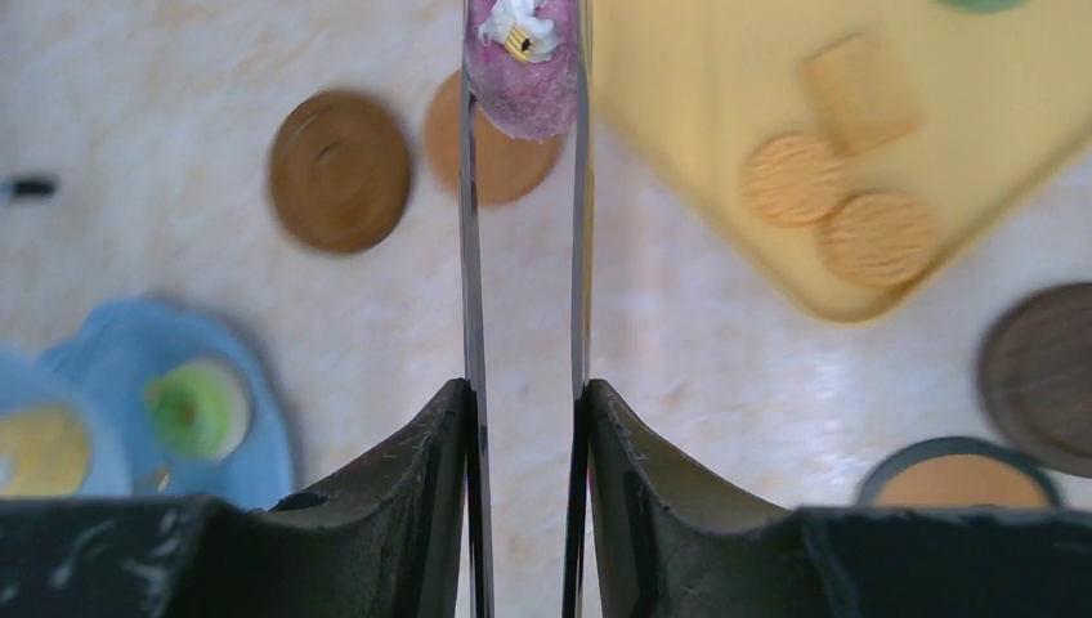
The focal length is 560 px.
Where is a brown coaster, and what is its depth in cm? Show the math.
Position in the image: (339, 157)
Opposite edges: (339, 92), (339, 252)
Size in pixels = 252 − 92 = 160 px
Physical size ≈ 10.7 cm
Distance from the camera = focal length × physical size / size in pixels = 560 × 10.7 / 160 = 37.5 cm
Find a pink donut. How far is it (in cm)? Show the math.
Position in the image: (524, 90)
Opposite edges: (468, 70), (576, 70)
Size in pixels = 576 − 468 = 108 px
Physical size ≈ 3.1 cm
Distance from the camera = focal length × physical size / size in pixels = 560 × 3.1 / 108 = 16.1 cm
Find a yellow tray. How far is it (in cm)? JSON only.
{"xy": [699, 84], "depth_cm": 30.8}
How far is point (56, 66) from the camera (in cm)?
45.2
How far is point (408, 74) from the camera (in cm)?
36.2
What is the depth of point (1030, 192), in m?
0.263
